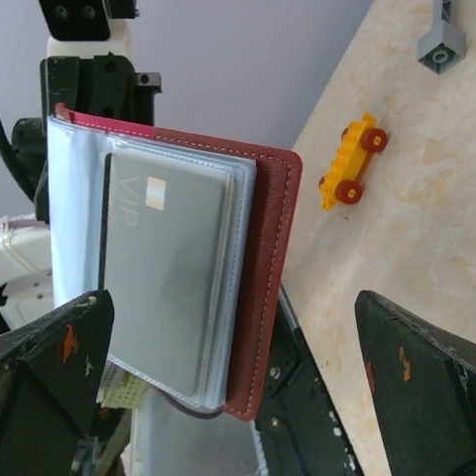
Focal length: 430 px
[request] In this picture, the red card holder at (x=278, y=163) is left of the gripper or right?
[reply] right
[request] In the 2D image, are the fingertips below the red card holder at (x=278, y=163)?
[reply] yes
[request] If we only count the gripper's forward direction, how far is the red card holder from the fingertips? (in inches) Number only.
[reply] 1.0
